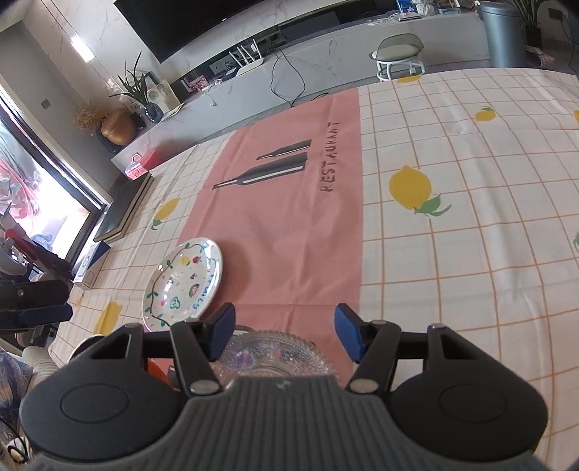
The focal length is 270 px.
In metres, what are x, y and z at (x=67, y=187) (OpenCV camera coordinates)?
(-2.080, -0.540, 1.932)

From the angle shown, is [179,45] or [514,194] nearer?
[514,194]

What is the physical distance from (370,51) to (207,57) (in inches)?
42.99

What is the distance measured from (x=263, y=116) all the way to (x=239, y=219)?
1.41 meters

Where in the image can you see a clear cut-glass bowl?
(275, 357)

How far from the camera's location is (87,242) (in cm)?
198.5

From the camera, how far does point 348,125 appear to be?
0.37m

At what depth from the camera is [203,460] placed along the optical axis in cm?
3.4

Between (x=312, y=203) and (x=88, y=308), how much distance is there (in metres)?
0.49

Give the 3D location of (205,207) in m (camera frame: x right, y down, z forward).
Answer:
(-0.127, -0.058, 0.416)

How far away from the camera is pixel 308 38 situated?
4.241 ft

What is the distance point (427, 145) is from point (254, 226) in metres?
0.24

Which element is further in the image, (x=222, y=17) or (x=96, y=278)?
(x=222, y=17)

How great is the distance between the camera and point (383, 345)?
0.242 ft

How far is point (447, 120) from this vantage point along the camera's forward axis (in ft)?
0.95

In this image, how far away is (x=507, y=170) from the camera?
0.682 ft

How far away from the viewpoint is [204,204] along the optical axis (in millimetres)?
424

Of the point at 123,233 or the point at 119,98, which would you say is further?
the point at 119,98
